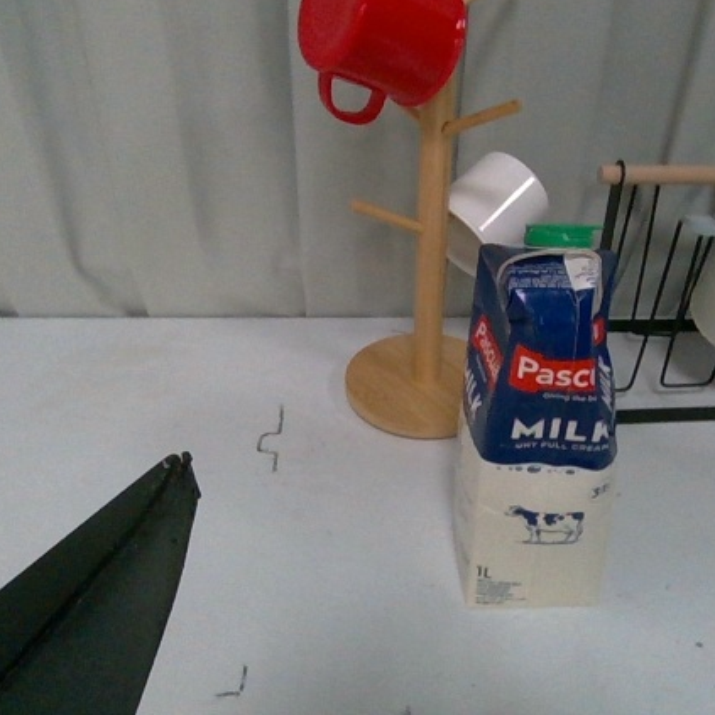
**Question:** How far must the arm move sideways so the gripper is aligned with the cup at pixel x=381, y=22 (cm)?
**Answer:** Left 1.6 cm

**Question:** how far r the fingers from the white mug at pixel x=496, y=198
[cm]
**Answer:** 37.7 cm

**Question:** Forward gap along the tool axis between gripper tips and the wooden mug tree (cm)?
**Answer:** 35.0 cm

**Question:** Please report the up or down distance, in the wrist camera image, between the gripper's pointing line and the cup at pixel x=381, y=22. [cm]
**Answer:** Up 3.0 cm

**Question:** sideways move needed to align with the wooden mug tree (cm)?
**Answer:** Left 0.4 cm

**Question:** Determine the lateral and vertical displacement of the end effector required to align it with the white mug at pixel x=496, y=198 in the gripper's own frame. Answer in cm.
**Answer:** Right 5.9 cm, down 8.9 cm

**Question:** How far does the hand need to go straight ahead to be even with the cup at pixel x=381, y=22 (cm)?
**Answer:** 28.8 cm

